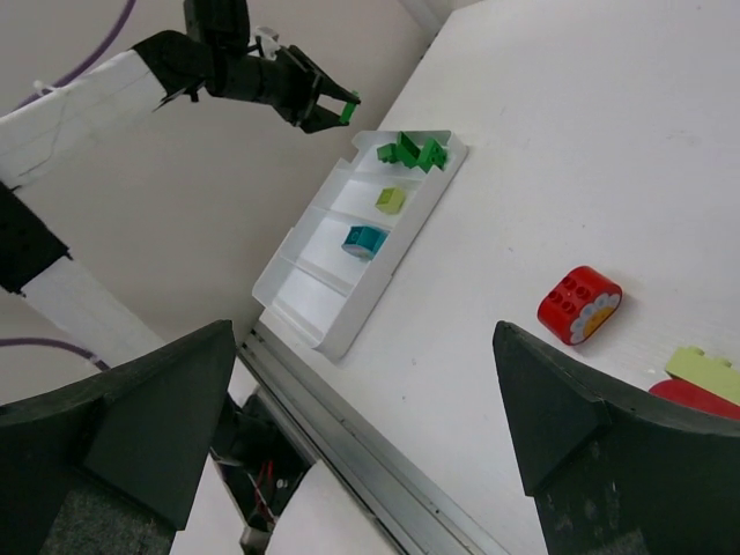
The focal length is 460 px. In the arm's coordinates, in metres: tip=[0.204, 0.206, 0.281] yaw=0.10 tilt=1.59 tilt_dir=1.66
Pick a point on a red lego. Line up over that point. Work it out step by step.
Red lego: pixel (586, 297)
Where the gripper would land: (648, 503)
Error right in the picture ≈ 0.018 m (measured parallel to the ground, though from here the point appears left of the landing spot)
Error up in the picture ≈ 0.139 m
Picture right, in the arm's axes = (cos(yaw), sin(yaw)) = (cos(0.10), sin(0.10)) = (0.995, 0.100)
Picture up, in the arm's axes = (-sin(yaw), cos(yaw)) = (-0.100, 0.995)
Move = error right × picture right + error up × picture up = 0.018 × (0.995, 0.100) + 0.139 × (-0.100, 0.995) = (0.004, 0.140) m
New position = tip + move = (0.204, 0.206) + (0.004, 0.140) = (0.208, 0.346) m
Distance to move = √(0.004² + 0.140²) = 0.140 m
Lined up already (within 0.02 m)? 0.140 ≥ 0.02, so no
